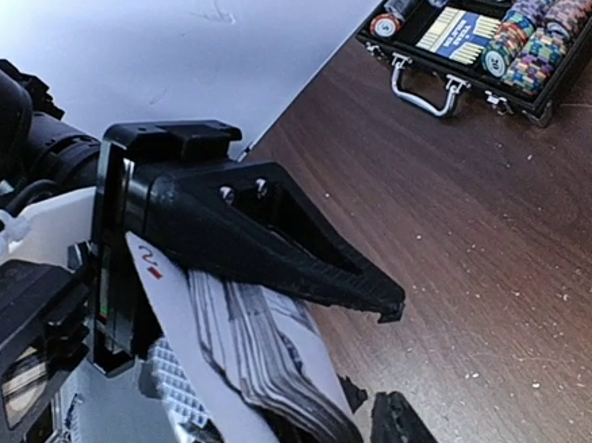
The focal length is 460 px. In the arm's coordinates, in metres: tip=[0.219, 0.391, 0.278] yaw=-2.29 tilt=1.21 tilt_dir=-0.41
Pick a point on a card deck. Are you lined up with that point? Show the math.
Card deck: at (272, 381)
Spot straight below the gripper: (312, 414)
Error right in the image ≈ -0.004 m
Error up in the image ≈ 0.007 m
Image right, in the arm's axes = (cos(yaw), sin(yaw)) = (cos(-2.29), sin(-2.29)) = (-0.659, -0.752)
Image up, in the arm's axes = (-sin(yaw), cos(yaw)) = (0.752, -0.659)
Move = error right · image right + error up · image up = -0.004 · (-0.659, -0.752) + 0.007 · (0.752, -0.659) = (0.008, -0.002) m
Goal = tip + move = (0.219, 0.391) + (0.008, -0.002) = (0.227, 0.389) m
Length of the move = √(0.008² + (-0.002)²) = 0.008 m
Lined up (within 0.02 m)? 0.008 < 0.02, so yes
